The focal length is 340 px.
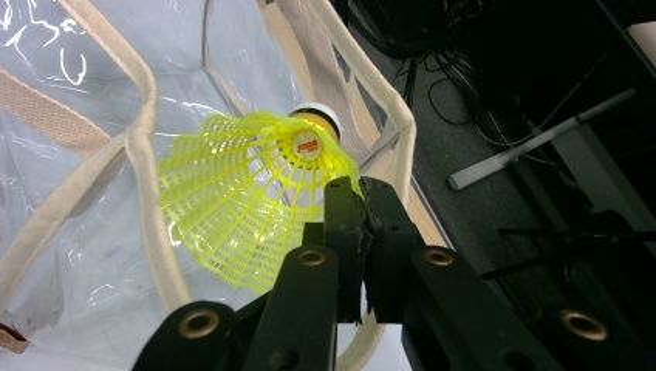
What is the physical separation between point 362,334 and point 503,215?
1526mm

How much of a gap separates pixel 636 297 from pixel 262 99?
1.020 meters

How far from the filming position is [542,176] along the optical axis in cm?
164.4

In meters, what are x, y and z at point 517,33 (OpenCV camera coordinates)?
(0.810, -0.649, 1.414)

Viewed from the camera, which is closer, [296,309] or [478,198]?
[296,309]

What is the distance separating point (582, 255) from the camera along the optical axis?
0.878 metres

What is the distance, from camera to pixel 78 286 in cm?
23.7

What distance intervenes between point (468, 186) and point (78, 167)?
1452mm

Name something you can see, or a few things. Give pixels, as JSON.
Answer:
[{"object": "yellow shuttlecock", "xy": [252, 204]}]

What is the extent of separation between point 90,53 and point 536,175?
1.814m

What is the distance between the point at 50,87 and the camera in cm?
27.7

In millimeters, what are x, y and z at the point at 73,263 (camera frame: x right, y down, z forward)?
(-183, 56, 241)

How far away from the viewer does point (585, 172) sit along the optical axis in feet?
4.197

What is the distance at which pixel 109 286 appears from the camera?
9.62 inches

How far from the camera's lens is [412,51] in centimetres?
151.3

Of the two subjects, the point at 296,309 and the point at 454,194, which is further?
the point at 454,194

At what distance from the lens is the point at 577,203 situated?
65.57 inches

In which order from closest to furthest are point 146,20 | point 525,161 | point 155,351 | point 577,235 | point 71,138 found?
point 155,351
point 71,138
point 146,20
point 577,235
point 525,161
